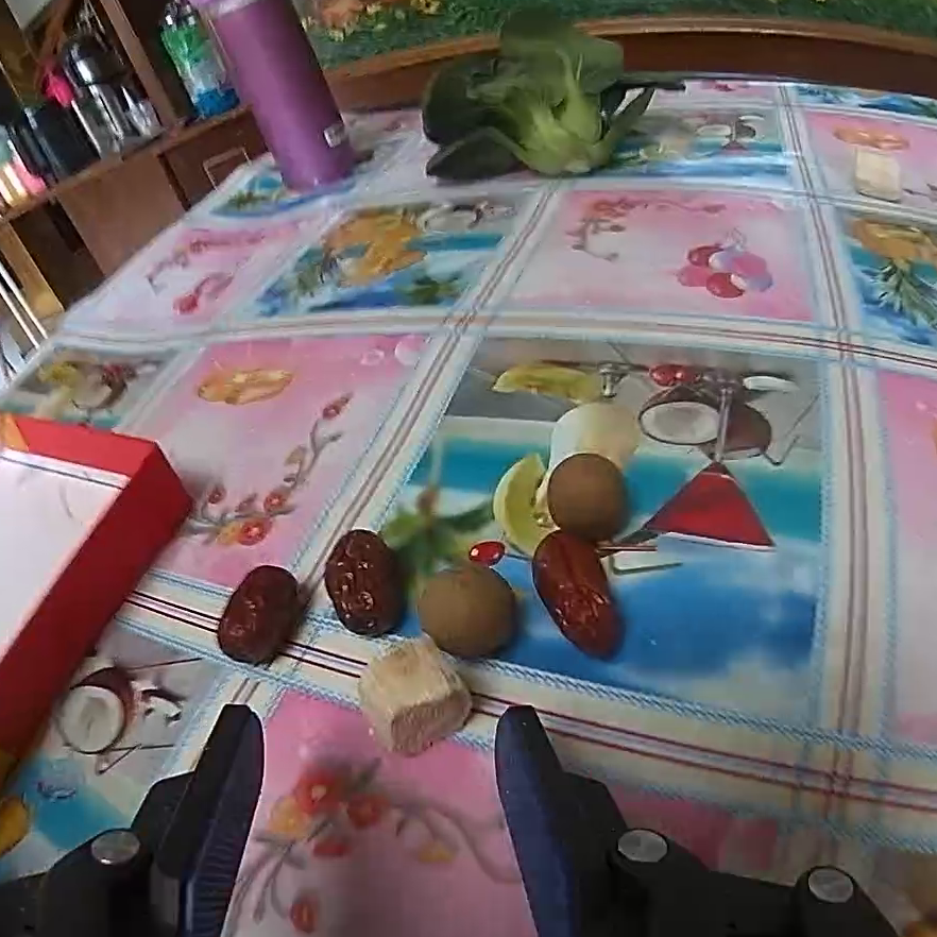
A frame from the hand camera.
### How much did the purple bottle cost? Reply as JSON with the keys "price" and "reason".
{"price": null, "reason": "The photo doesn't show what the bottle cost."}

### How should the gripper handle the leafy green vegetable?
Grip it gently around its thick pale stems so that the leaves don't get crushed or torn.

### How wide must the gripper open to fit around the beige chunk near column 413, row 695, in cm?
2.1 centimeters

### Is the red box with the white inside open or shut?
The red box is open at the top, showing its white inside.

